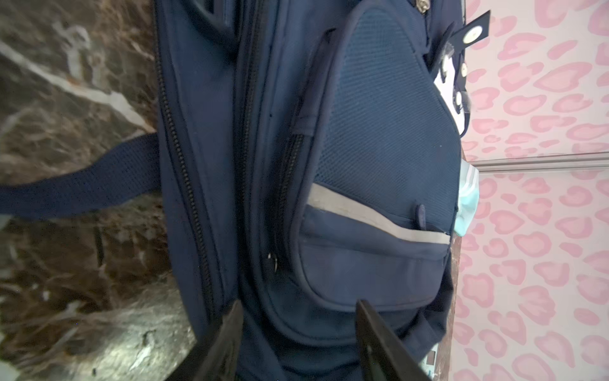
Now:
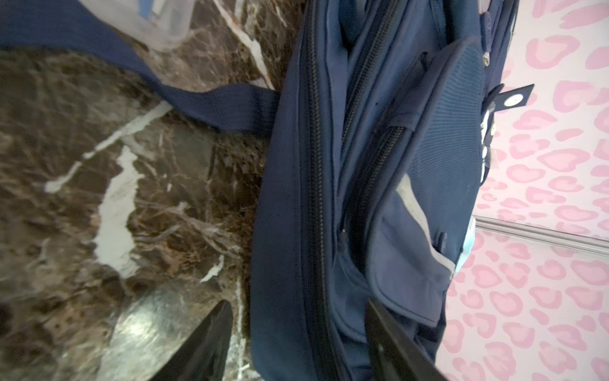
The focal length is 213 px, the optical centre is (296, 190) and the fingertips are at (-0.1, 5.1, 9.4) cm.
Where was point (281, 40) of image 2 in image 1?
[153, 78]
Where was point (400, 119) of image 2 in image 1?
[298, 125]
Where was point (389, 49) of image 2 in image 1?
[271, 50]
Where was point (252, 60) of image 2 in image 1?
[118, 115]
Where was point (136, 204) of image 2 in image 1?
[4, 331]
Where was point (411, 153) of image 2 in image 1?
[313, 161]
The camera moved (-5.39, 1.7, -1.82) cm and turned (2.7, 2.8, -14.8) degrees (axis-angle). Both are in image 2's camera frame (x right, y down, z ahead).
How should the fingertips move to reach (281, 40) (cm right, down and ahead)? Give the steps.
Same point in image 1: (153, 78)
Lens distortion: small
Corrected for the turn = (153, 78) rotated by (-2.7, -2.8, 14.8) degrees = (174, 53)
Shift in x = 174 - 281 = -107 px
Pixels from centre = 174 - 296 = -122 px
Depth = (focal length * move right - pixels from centre * move ahead) / shift = (213 * (-5.39) - (-122) * (-1.82)) / (-107) = (-1148.07 - 222.04) / (-107) = -1370.11 / (-107) = 12.8 cm
Right of the camera ≈ -0.9 cm
Down from the camera ≈ -8.4 cm
Offset = (right, down, depth) - fingertips = (-0.9, -8.4, 12.8) - (-0.1, 5.1, 9.4) = (-0.8, -13.5, 3.4) cm
Would closing now pinch that exact spot? no
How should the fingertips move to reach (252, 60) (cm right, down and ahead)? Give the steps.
Same point in image 1: (118, 115)
Lens distortion: small
Corrected for the turn = (118, 115) rotated by (-2.7, -2.8, 14.8) degrees = (128, 78)
Shift in x = 128 - 252 = -124 px
Pixels from centre = 128 - 296 = -168 px
Depth = (focal length * move right - pixels from centre * move ahead) / shift = (213 * (-5.39) - (-168) * (-1.82)) / (-124) = (-1148.07 - 305.76) / (-124) = -1453.83 / (-124) = 11.7 cm
Right of the camera ≈ -2.4 cm
Down from the camera ≈ -6.6 cm
Offset = (right, down, depth) - fingertips = (-2.4, -6.6, 11.7) - (-0.1, 5.1, 9.4) = (-2.3, -11.7, 2.3) cm
Would closing now pinch that exact spot? no
